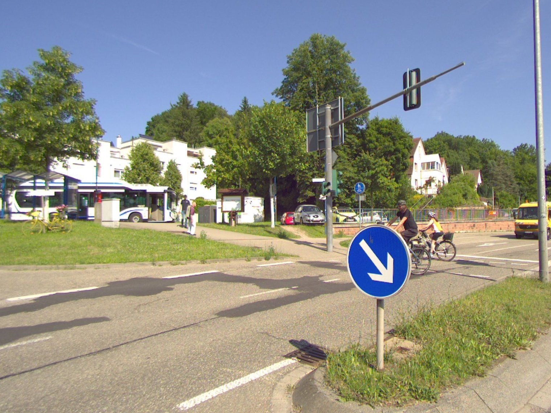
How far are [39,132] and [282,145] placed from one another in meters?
11.8

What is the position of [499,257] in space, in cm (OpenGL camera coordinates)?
(810, -179, -1230)

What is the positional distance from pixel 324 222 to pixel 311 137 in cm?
397

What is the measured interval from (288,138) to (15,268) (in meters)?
16.2

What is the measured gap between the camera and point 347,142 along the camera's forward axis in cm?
4728

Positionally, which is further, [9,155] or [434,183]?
[434,183]

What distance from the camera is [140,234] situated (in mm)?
16507

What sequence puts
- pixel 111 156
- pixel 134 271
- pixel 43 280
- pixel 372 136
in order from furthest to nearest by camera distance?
pixel 111 156
pixel 372 136
pixel 134 271
pixel 43 280

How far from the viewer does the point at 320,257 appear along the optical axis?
12.8m

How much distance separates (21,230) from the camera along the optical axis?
16.5 m

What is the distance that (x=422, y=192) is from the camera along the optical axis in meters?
45.9

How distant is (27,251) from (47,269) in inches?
98.6

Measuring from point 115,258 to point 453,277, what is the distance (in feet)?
31.3

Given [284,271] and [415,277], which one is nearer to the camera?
[415,277]

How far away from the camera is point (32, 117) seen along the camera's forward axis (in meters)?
16.4

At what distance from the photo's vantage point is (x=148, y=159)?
125ft

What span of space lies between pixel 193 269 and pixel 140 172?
96.9 ft

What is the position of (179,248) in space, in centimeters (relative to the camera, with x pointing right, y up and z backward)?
(-340, -146, -1308)

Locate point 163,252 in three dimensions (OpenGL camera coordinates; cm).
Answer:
(-367, -147, -1223)

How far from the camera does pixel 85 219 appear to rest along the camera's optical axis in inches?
869

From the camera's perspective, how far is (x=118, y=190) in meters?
26.7

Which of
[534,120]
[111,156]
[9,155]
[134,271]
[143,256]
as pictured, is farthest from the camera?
[111,156]

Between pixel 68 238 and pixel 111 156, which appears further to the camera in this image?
pixel 111 156
